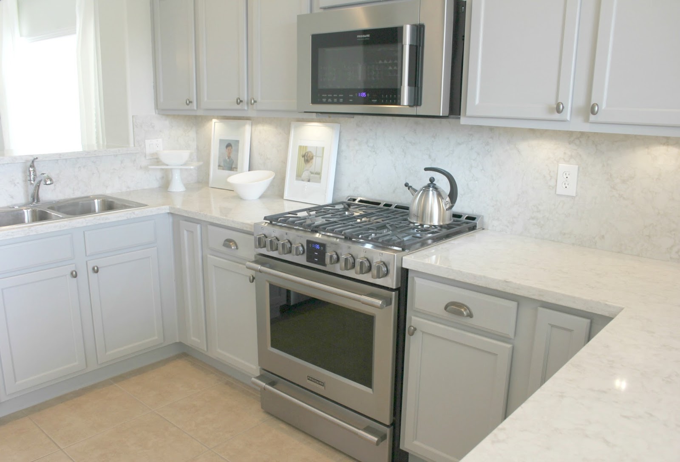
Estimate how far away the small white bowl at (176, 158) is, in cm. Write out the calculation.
Edge pixels: (157, 155), (190, 155)
Real size ≈ 20.7 cm
Size in pixels = 190 - 157 = 33 px
Focal length ≈ 550 px
Distance = focal length · real size / size in pixels = 550 · 20.7 / 33 = 345.0 cm
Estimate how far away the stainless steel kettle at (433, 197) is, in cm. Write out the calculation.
Edge pixels: (430, 166), (430, 225)
Real size ≈ 25.8 cm
Size in pixels = 225 - 166 = 59 px
Distance = focal length · real size / size in pixels = 550 · 25.8 / 59 = 240.5 cm
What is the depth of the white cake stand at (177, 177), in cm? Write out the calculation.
Edge pixels: (148, 167), (202, 163)
Real size ≈ 34.8 cm
Size in pixels = √((202 - 148)² + (167 - 163)²) = 54 px
Distance = focal length · real size / size in pixels = 550 · 34.8 / 54 = 354.4 cm
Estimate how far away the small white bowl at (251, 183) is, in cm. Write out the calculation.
Edge pixels: (227, 180), (274, 174)
Real size ≈ 28.6 cm
Size in pixels = √((274 - 227)² + (180 - 174)²) = 47 px
Distance = focal length · real size / size in pixels = 550 · 28.6 / 47 = 334.7 cm
